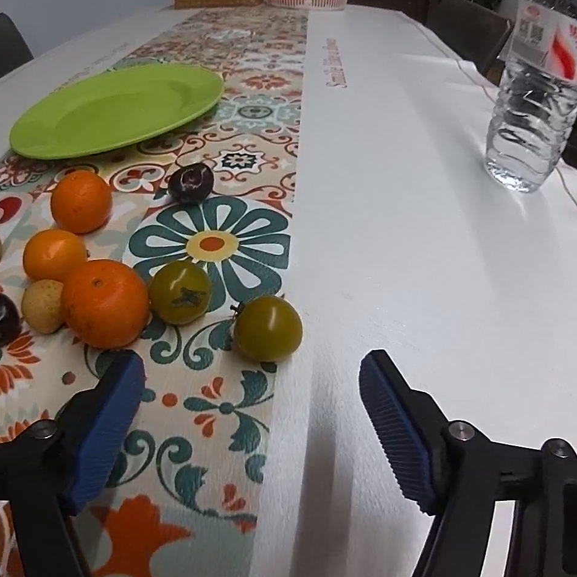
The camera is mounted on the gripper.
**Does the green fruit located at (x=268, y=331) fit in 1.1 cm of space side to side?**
Nope

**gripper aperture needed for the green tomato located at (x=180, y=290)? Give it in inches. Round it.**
roughly 1 in

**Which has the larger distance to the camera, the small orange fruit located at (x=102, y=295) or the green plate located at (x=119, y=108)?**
The green plate, it's more distant.

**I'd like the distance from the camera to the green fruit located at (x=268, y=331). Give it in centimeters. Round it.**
15 cm from the camera.

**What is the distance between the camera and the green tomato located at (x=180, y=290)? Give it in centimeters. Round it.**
That's 16 cm.

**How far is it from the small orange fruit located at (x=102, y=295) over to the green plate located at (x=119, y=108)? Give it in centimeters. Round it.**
27 cm or so.

